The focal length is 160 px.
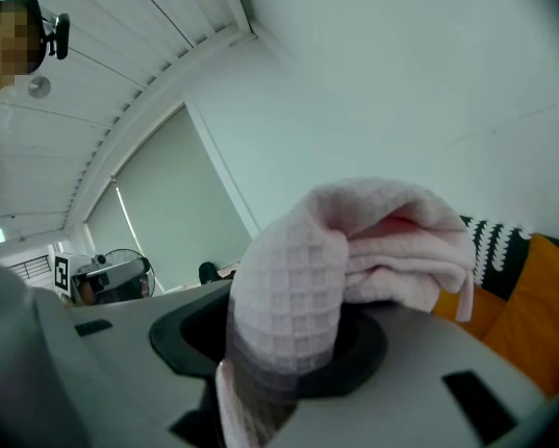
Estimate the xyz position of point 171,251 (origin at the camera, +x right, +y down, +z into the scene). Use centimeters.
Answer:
(-128.1, 36.0, 164.0)

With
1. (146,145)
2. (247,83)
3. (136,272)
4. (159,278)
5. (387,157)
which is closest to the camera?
(136,272)

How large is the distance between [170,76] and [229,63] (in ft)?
2.040

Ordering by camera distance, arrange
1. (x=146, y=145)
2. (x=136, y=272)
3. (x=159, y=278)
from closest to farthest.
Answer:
(x=136, y=272) → (x=146, y=145) → (x=159, y=278)

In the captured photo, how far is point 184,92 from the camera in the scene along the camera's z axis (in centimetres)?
106.5

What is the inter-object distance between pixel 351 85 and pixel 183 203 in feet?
5.761

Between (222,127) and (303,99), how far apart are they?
717 millimetres

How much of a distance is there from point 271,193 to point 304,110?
0.715 meters

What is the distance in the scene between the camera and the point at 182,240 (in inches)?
62.62

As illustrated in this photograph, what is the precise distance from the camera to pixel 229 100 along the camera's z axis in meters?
1.067

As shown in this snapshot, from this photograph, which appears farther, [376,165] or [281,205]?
[281,205]

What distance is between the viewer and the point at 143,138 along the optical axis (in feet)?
4.272

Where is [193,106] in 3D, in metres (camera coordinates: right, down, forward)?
(-0.799, -1.080, 1.098)

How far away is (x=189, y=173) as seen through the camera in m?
1.408

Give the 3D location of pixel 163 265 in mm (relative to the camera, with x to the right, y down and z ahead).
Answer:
(-1447, 560, 1696)

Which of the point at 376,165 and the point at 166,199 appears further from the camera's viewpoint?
the point at 166,199

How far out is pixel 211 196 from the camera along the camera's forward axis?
56.94 inches

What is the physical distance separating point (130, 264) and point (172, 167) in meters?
1.681

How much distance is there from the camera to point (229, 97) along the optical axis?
106.0cm

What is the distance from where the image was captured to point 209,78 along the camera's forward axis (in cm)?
102.1

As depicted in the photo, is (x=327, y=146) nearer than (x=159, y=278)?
Yes

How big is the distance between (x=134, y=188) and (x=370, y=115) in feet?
8.175

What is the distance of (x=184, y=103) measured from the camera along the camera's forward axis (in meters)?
1.208
